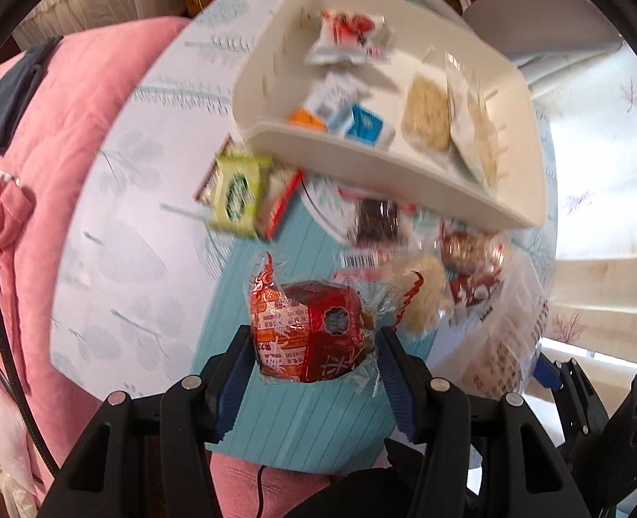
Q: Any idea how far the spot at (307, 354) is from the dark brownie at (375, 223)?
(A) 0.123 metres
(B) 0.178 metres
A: B
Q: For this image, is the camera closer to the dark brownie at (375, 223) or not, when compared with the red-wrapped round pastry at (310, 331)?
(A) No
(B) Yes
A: A
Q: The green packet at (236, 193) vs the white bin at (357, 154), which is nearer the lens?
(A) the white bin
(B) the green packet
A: A
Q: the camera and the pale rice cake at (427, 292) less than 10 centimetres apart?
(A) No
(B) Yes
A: A
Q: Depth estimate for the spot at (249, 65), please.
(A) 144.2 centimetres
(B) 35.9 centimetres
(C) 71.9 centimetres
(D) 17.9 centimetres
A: D
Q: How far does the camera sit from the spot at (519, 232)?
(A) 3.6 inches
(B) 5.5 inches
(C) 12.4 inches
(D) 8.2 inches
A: C
